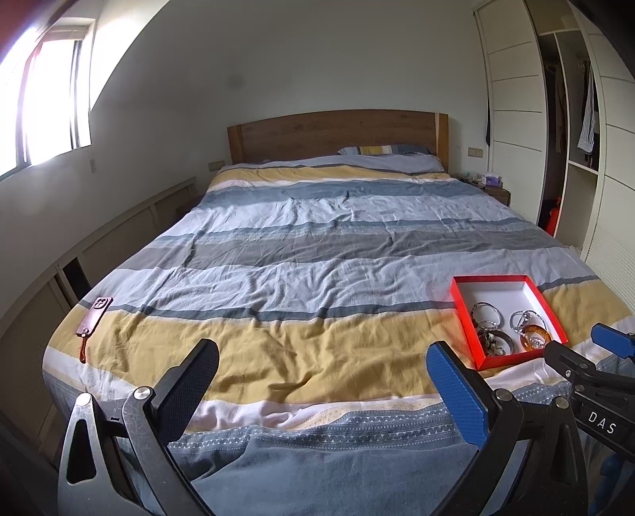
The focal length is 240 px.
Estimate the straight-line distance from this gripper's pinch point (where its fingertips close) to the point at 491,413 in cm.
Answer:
9.4

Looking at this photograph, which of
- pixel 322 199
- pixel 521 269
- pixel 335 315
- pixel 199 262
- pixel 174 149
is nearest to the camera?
pixel 335 315

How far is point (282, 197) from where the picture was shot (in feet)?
3.841

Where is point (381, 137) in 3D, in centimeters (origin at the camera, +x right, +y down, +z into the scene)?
(47.1, -106.7, 171.5)

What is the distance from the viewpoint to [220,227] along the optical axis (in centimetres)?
87.9

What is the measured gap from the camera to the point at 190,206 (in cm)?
186.7

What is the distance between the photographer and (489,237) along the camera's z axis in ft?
2.135

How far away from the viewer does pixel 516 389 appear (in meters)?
0.228

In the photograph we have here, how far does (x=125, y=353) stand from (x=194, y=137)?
2122mm

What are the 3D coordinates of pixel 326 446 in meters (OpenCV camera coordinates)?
(0.004, 0.181, 0.205)

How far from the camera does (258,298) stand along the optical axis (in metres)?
0.492

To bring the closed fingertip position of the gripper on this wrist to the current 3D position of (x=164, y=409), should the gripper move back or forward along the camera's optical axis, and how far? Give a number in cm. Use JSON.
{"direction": "back", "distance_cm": 7.3}

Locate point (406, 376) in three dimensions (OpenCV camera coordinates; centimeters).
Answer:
(11.8, 14.9, 30.8)

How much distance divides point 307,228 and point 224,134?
1649 mm

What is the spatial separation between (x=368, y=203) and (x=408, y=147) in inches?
42.47

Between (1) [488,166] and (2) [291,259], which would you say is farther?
(1) [488,166]

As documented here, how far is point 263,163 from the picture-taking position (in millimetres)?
1660

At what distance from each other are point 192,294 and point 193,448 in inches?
14.52

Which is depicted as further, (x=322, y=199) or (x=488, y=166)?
(x=488, y=166)

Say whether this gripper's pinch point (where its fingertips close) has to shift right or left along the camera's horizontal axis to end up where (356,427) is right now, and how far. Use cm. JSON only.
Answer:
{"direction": "right", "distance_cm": 3.6}

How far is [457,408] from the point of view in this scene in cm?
7.3

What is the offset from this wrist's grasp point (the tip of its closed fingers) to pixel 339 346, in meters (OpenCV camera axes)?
(0.027, 0.084, 0.242)

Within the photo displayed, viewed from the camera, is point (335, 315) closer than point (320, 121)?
Yes

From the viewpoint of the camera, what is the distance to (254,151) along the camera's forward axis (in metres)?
1.819

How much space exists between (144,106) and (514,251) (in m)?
2.299

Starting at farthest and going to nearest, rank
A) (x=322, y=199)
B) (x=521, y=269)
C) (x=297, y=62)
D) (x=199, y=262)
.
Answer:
1. (x=297, y=62)
2. (x=322, y=199)
3. (x=199, y=262)
4. (x=521, y=269)

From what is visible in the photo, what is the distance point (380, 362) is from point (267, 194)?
45.37 inches
